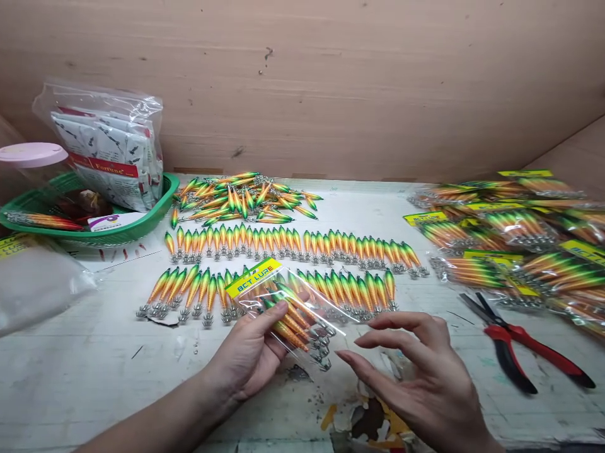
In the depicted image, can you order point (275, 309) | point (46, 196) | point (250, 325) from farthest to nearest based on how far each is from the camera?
point (46, 196) → point (275, 309) → point (250, 325)

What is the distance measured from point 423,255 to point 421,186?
0.308 m

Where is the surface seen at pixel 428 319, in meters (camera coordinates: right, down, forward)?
(0.111, 0.114, 0.214)

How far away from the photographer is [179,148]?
0.397 m

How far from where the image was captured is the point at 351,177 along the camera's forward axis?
584mm

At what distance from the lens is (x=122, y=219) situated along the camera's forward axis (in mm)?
342

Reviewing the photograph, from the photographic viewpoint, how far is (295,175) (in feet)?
1.771

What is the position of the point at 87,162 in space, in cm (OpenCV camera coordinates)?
(-40.3, -16.3, 29.3)

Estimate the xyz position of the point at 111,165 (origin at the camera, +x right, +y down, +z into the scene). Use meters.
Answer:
(-0.352, -0.153, 0.298)

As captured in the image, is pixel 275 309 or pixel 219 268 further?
pixel 219 268

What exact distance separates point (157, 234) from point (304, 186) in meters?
0.410

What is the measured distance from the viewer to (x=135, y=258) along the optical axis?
1.028ft

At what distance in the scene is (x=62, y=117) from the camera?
245 mm

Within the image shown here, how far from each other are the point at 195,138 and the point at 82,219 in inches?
13.84

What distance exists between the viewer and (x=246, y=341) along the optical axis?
0.193m

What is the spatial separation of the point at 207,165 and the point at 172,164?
0.292ft

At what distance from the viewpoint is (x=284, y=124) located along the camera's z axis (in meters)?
0.405

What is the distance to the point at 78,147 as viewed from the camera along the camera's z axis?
0.274 metres

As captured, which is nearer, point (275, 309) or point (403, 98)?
point (275, 309)

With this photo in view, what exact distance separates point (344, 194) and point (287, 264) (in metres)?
0.362

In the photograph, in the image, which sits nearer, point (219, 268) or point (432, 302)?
point (219, 268)

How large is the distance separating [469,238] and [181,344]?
0.617 m

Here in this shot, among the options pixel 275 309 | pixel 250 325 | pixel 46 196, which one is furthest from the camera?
pixel 46 196
